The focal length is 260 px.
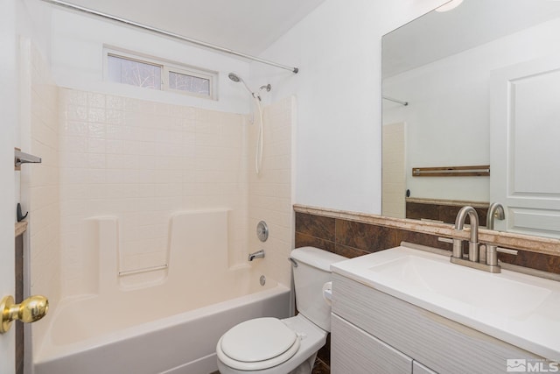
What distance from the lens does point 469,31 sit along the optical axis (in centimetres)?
109

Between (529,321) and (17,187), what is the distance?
191 centimetres

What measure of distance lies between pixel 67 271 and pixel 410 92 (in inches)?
96.3

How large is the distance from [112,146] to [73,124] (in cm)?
27

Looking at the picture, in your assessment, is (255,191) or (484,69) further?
(255,191)

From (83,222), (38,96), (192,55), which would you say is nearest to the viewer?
(38,96)

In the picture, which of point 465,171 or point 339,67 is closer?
point 465,171

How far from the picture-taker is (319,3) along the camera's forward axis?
169 cm

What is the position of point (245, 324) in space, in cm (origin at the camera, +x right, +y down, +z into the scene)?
(-19, 74, 139)

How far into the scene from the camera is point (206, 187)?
7.72 ft

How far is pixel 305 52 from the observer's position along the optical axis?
1.85 metres

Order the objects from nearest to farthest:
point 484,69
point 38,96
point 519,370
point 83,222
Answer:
point 519,370 < point 484,69 < point 38,96 < point 83,222

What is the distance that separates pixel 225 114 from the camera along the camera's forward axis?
2.43 metres

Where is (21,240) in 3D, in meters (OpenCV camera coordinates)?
(-1.17, 0.24, 1.17)

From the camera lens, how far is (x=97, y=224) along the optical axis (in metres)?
1.89

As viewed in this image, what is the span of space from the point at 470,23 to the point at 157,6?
6.03 ft

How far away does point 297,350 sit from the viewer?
125 centimetres

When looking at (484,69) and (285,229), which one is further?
(285,229)

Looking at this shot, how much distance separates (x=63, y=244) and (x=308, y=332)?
1.75 m

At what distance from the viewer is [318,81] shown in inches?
68.1

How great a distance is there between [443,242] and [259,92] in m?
1.91

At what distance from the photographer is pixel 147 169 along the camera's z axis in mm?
2078

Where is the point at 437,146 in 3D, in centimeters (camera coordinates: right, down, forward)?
(73, -19, 120)
